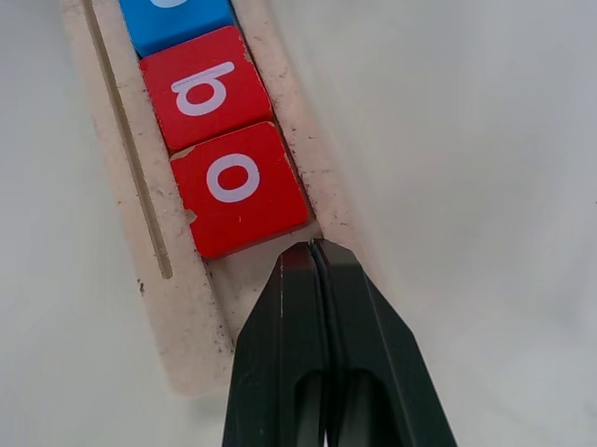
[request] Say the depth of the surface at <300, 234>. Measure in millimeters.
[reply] 103 mm
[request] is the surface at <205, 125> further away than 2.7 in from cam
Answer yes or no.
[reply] yes
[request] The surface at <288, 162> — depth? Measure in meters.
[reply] 0.100 m
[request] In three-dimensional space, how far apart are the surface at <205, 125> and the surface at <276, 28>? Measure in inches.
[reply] 1.8 in
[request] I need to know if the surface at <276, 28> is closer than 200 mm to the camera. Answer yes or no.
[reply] yes
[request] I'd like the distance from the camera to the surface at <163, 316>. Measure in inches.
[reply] 3.8 in
